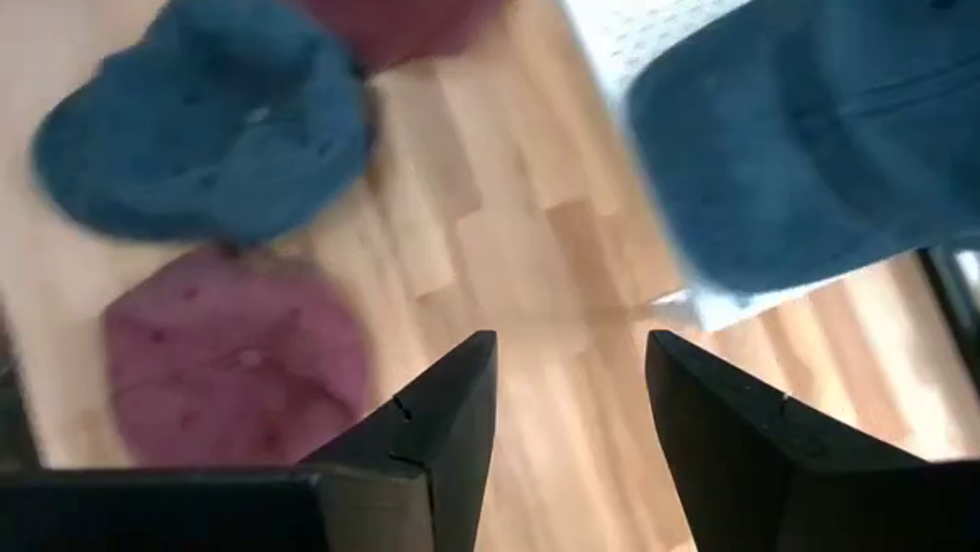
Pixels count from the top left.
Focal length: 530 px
fingertips to the blue hat near column 844, row 116, full move in tool frame pls
Right: 13.8 centimeters; up: 3.3 centimeters; forward: 16.0 centimeters

